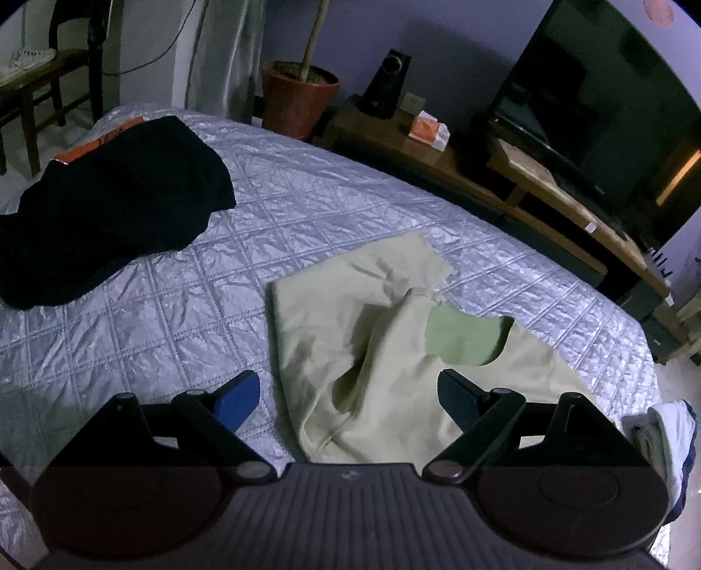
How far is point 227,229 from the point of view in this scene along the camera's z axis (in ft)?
1.135

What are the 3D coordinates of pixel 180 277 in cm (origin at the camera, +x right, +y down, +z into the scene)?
(-16.7, -1.9, 29.3)

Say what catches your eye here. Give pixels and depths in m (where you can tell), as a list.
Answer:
- quilted bed [175,315]: 0.270 m
- hoodie [372,333]: 0.310 m
- orange strip [101,140]
- dark garment [108,211]: 0.248 m

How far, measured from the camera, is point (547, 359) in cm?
37.7

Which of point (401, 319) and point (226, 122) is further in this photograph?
point (226, 122)

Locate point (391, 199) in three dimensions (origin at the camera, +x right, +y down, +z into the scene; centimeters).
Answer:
(6.5, -14.5, 46.9)

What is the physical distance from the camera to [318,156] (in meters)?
0.484

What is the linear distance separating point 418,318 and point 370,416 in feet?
0.370

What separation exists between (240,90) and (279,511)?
120.1 centimetres

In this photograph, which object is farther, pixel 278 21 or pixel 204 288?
pixel 278 21

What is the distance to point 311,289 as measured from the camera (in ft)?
1.089

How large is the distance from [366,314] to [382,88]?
951mm

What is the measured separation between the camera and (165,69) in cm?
73.7

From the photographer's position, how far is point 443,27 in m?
0.869

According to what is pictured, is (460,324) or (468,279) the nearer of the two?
(460,324)

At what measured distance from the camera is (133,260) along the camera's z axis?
11.16 inches

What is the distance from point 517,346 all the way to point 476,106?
3.737 ft

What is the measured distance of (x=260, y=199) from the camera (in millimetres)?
391
